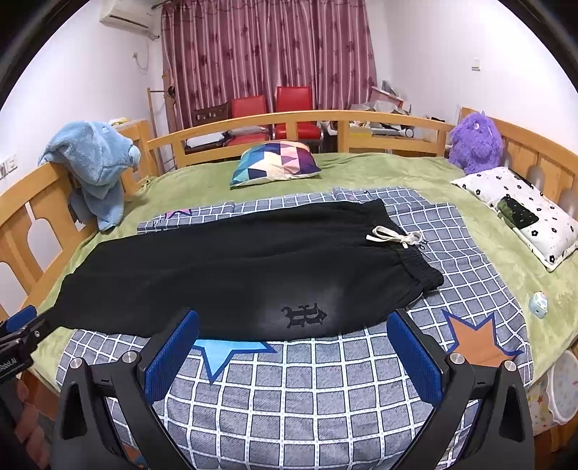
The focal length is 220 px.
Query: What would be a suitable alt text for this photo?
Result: A black garment lies spread across a bed with a wooden frame, with gripper fingers in the foreground.
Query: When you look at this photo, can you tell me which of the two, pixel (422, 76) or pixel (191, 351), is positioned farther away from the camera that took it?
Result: pixel (422, 76)
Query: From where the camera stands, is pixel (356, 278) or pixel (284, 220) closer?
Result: pixel (356, 278)
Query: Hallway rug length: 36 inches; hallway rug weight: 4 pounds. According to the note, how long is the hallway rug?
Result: The hallway rug is 36 inches long.
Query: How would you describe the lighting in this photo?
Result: The room is brightly and fairly evenly lit.
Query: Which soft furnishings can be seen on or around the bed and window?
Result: Pillows, a blanket, a green sheet, curtains
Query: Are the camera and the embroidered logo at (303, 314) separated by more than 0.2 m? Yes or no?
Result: yes
